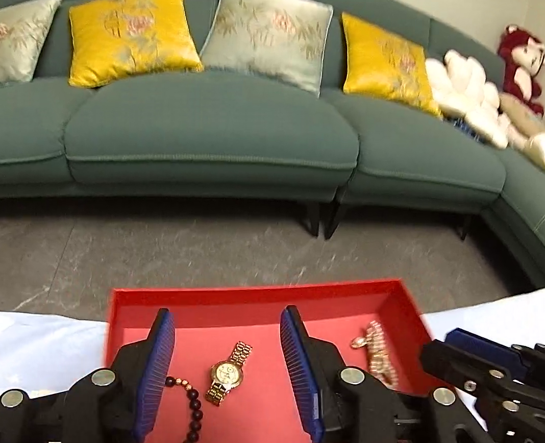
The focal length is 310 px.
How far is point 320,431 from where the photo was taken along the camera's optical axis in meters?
0.07

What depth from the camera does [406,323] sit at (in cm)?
25.0

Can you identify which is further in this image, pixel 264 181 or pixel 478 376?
pixel 264 181

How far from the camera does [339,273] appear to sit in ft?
2.94

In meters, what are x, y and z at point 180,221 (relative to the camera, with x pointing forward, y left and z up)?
(0.939, 0.278, 0.002)

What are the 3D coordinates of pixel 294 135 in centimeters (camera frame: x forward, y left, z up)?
(71.5, -5.3, 19.8)

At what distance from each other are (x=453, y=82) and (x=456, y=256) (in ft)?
2.57

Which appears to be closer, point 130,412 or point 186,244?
point 130,412

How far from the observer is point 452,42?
1.29m

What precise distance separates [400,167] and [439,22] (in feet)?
3.73

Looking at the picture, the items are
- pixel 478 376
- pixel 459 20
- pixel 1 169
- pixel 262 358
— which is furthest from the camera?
pixel 459 20

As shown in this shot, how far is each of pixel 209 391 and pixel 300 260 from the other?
0.73m

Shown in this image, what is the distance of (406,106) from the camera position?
1.04m

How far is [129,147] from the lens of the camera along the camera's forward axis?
0.61 meters

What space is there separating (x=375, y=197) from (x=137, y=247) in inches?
27.12

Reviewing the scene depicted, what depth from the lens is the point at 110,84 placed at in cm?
74.4

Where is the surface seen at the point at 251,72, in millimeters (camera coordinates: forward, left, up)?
(962, 57, 491)

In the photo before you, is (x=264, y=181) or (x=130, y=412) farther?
(x=264, y=181)

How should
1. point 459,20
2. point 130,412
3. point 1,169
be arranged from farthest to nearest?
point 459,20 > point 1,169 > point 130,412

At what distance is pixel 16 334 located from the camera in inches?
7.12

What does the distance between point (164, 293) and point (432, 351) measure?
17.4 centimetres

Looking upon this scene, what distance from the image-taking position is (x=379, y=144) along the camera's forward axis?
0.79 metres

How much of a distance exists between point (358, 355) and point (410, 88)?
1.10 metres
